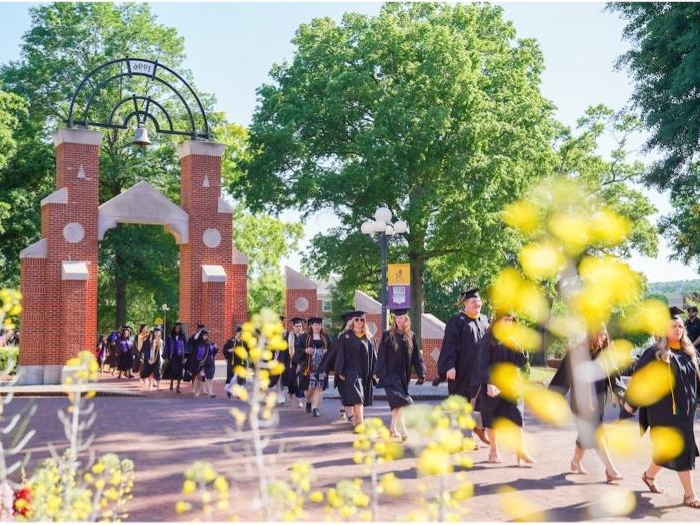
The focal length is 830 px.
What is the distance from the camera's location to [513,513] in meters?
7.02

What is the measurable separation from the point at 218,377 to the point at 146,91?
52.5 ft

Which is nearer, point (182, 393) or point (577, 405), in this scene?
point (577, 405)

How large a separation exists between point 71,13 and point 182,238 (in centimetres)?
1548

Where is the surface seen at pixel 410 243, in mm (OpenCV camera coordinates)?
(2155, -665, 29709)

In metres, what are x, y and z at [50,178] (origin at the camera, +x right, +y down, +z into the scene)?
(-12.67, -3.54, 34.88)

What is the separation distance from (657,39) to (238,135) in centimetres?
2640

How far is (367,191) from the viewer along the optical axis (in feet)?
93.4

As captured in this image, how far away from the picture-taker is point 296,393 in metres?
16.1

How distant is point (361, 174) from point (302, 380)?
12598mm

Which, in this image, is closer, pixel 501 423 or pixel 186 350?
pixel 501 423

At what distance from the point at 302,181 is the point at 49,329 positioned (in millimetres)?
9555

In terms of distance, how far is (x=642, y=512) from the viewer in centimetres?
724

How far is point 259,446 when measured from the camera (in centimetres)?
352

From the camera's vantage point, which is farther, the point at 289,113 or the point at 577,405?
the point at 289,113

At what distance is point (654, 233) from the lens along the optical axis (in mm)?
39015

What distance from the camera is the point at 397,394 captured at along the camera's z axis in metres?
11.6

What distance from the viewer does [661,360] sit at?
7.89 metres

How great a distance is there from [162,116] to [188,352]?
64.6 ft

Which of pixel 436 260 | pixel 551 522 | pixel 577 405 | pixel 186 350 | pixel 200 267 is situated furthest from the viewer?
pixel 436 260

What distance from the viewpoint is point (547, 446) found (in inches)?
441

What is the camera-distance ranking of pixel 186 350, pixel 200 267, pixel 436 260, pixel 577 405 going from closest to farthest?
1. pixel 577 405
2. pixel 186 350
3. pixel 200 267
4. pixel 436 260

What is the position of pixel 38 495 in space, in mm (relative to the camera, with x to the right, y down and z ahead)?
(-1634, 1221, 4325)
